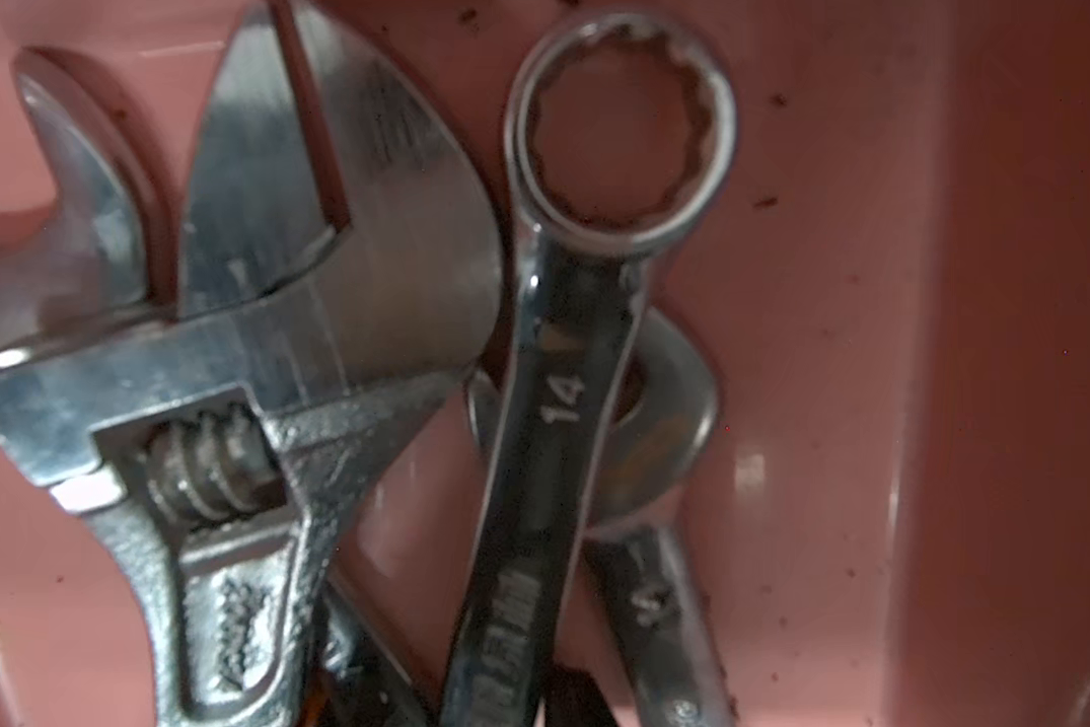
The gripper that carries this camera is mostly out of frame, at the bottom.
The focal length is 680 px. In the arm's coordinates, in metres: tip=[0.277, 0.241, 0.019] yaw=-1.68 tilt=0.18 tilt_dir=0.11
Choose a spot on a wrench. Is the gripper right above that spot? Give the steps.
Wrench: at (580, 266)
Where the gripper would land: (486, 724)
Error right in the picture ≈ 0.009 m
Error up in the picture ≈ 0.061 m
Picture right, in the arm's axes = (cos(yaw), sin(yaw)) = (cos(-1.68), sin(-1.68)) = (-0.109, -0.994)
Picture up, in the arm's axes = (-sin(yaw), cos(yaw)) = (0.994, -0.109)
Move = error right × picture right + error up × picture up = 0.009 × (-0.109, -0.994) + 0.061 × (0.994, -0.109) = (0.060, -0.016) m
New position = tip + move = (0.277, 0.241) + (0.060, -0.016) = (0.337, 0.225) m
Length of the move = √(0.060² + (-0.016)²) = 0.062 m
Lined up (within 0.02 m)? 0.062 ≥ 0.02, so no
